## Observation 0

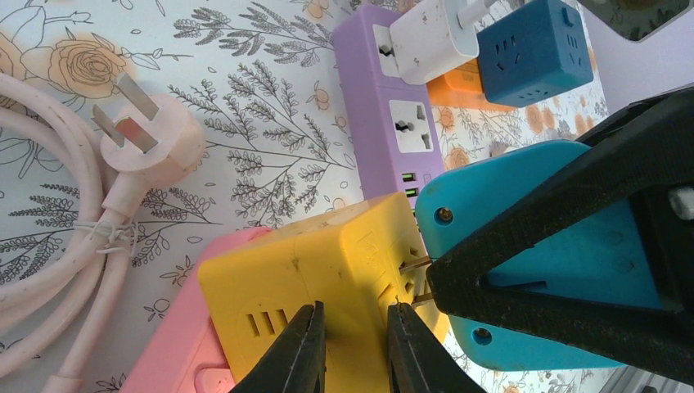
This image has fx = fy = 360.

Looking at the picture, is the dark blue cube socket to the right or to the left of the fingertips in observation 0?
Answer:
right
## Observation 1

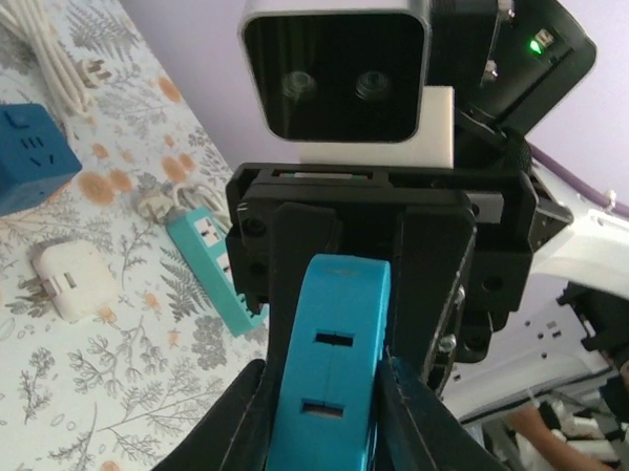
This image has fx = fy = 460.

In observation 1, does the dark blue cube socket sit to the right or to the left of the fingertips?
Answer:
left
